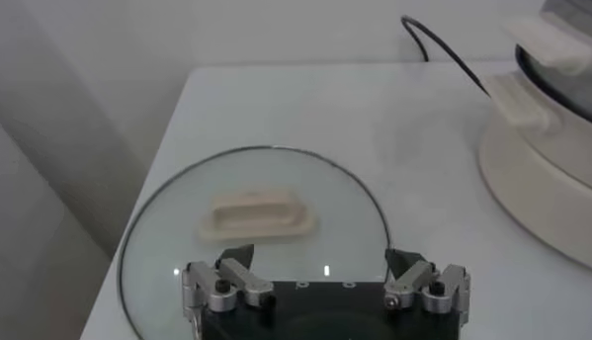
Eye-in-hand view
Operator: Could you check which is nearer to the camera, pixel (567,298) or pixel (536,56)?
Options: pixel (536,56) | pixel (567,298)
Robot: pixel (536,56)
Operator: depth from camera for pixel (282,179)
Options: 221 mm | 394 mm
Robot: 394 mm
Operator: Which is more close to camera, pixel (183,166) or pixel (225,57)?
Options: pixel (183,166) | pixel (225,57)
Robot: pixel (183,166)
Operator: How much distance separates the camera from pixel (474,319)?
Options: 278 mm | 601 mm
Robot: 278 mm
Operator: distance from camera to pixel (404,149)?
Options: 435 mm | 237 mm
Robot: 435 mm
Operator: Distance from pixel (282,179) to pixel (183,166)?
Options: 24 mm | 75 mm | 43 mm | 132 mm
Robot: 132 mm
